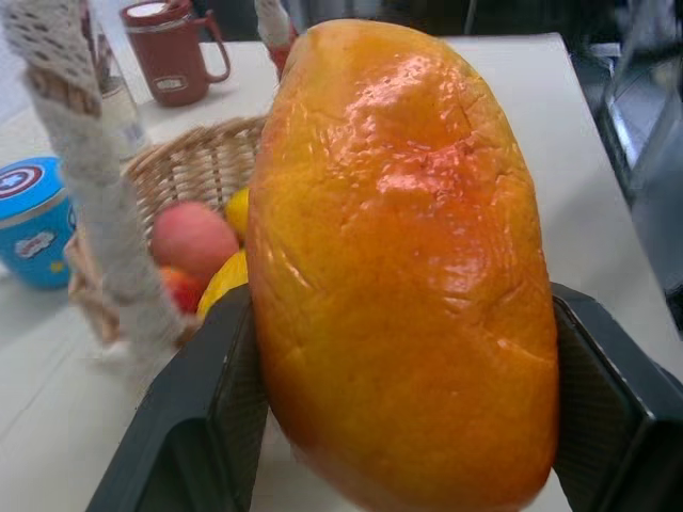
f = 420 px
Point to a mango, then give the depth in cm. Write 'None' for anything that's not in the picture.
=> (406, 266), 6.3 cm
